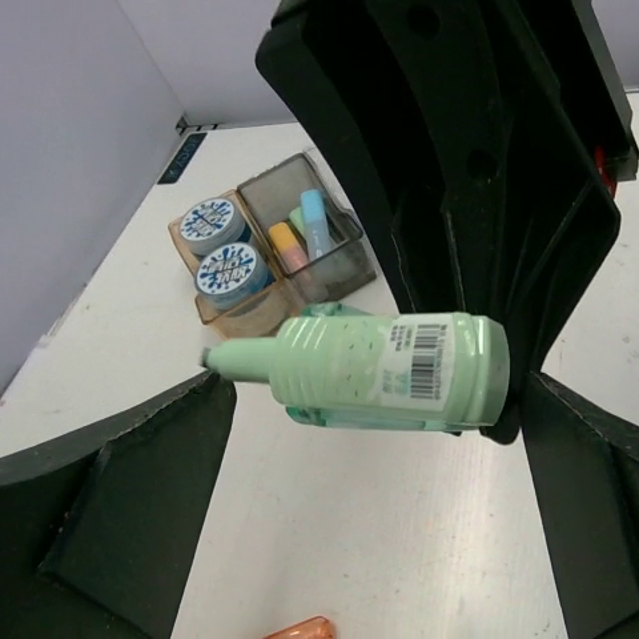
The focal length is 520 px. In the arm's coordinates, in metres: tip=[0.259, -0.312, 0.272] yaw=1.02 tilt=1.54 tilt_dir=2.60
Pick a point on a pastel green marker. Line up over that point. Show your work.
Pastel green marker: pixel (344, 366)
Spot straight below the gripper: (479, 576)
Offset right in the image: about 0.005 m (measured parallel to the ground, though from here the point appears left of the landing spot)
Offset up in the image: about -0.020 m (measured parallel to the ground, though from here the point appears above the landing spot)
Image right, in the arm's axes = (cos(yaw), sin(yaw)) = (cos(1.02), sin(1.02)) = (0.523, 0.852)
Image up, in the arm's axes = (-sin(yaw), cos(yaw)) = (-0.852, 0.523)
Move = offset right * image right + offset up * image up = 0.005 * (0.523, 0.852) + (-0.020) * (-0.852, 0.523) = (0.020, -0.006) m
Target = tip + move = (0.259, -0.312) + (0.020, -0.006) = (0.279, -0.318) m
Length of the move = sqrt(0.020^2 + (-0.006)^2) = 0.021 m
Lined up to begin with (within 0.02 m)? 0.021 >= 0.02, so no
